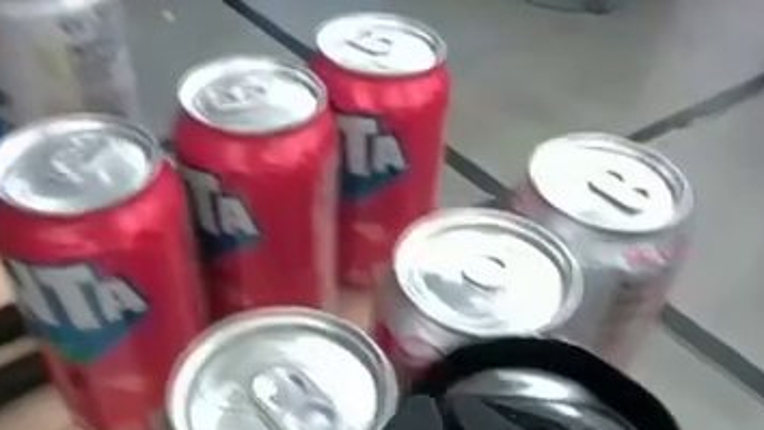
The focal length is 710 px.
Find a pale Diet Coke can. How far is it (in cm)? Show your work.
Position in the image: (484, 279)
Edges: (379, 313), (566, 247)
Span in pixels = sqrt((566 - 379)^2 + (313 - 247)^2) = 198 px
Physical span: about 6.1 cm
Depth = focal length * physical span / span in pixels = 710 * 6.1 / 198 = 21.9 cm
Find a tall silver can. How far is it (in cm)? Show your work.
Position in the image: (603, 193)
Edges: (512, 202), (674, 274)
Span in pixels = sqrt((674 - 512)^2 + (274 - 202)^2) = 177 px
Physical span: about 6.0 cm
Depth = focal length * physical span / span in pixels = 710 * 6.0 / 177 = 24.1 cm
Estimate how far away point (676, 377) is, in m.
1.589
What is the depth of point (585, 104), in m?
2.360
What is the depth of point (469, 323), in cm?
19.0
